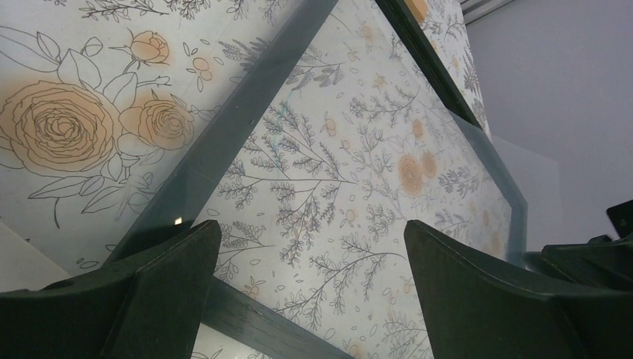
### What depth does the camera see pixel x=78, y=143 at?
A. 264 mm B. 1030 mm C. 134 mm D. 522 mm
C

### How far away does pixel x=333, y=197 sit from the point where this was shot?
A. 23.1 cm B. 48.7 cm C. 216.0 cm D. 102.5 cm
A

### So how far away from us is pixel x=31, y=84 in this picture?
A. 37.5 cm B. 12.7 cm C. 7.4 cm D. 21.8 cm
B

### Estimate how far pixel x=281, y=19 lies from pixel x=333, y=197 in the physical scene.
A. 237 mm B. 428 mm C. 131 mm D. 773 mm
C

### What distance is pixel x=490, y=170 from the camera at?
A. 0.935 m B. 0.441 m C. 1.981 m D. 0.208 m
B

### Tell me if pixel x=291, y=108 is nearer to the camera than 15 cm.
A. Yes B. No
B

